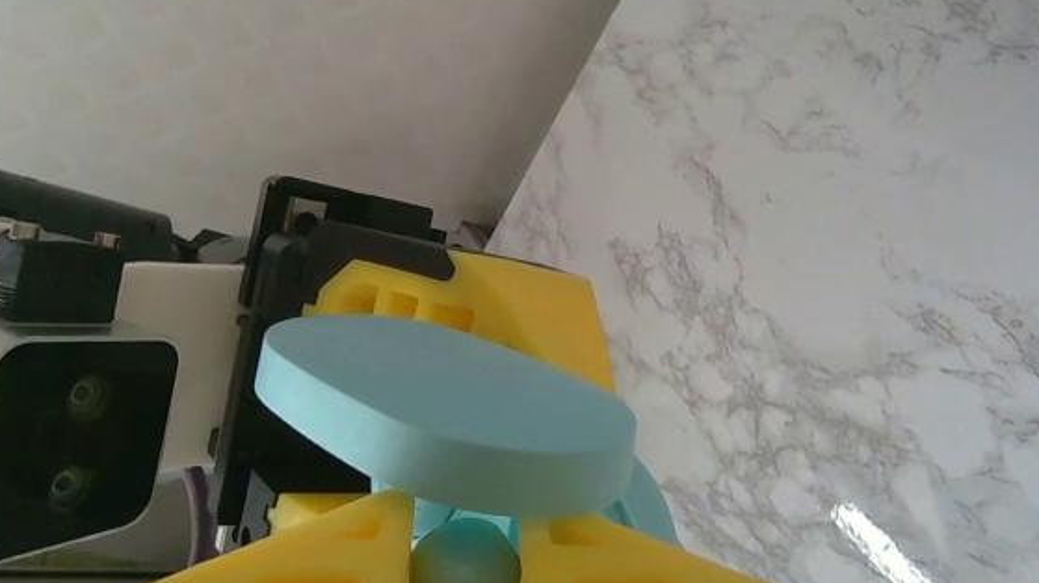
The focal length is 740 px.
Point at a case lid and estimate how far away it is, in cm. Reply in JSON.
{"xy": [445, 420], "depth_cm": 8.3}
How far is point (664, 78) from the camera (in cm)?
60.6
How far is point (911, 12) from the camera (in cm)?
43.6
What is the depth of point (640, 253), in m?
0.58
